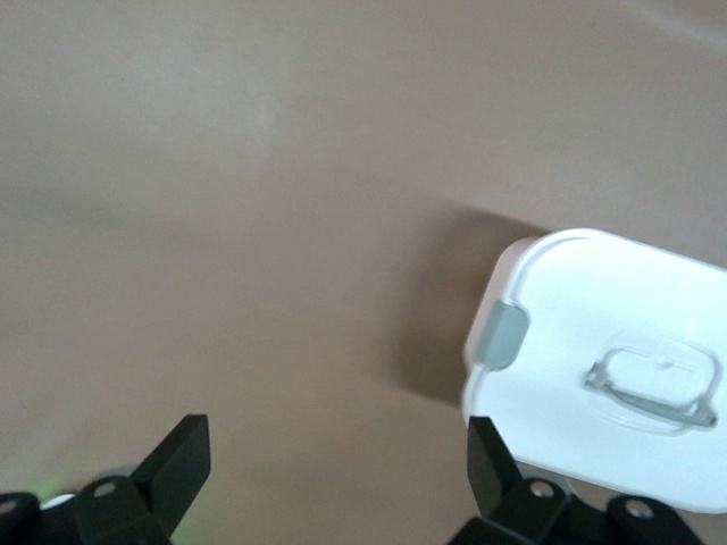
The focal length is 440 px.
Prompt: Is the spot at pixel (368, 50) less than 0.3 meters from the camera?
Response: no

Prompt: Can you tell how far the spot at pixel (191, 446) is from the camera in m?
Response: 0.137 meters

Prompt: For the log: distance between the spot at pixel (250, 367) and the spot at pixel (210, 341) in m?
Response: 0.063 meters

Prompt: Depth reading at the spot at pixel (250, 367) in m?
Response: 0.590 meters

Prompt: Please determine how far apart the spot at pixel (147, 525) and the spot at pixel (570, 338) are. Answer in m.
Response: 0.417 meters

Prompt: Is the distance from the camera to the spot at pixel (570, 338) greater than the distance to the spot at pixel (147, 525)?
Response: yes

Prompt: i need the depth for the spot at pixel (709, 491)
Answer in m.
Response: 0.462 meters

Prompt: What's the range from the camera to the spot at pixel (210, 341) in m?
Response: 0.585 meters

